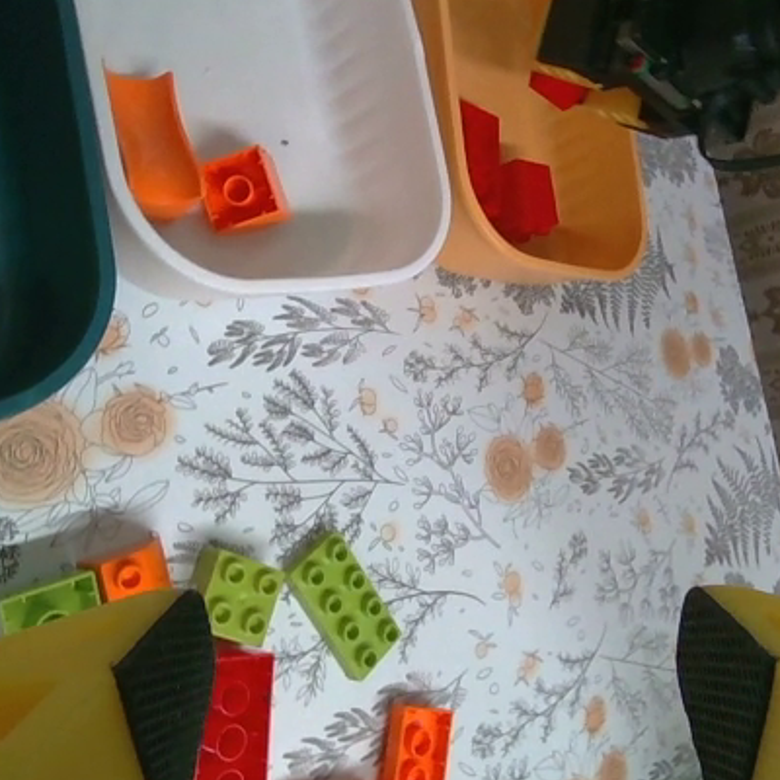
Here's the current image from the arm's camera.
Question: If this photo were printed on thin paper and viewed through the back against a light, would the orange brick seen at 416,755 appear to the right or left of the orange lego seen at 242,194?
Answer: left

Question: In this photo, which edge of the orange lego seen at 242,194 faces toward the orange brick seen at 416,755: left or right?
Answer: right

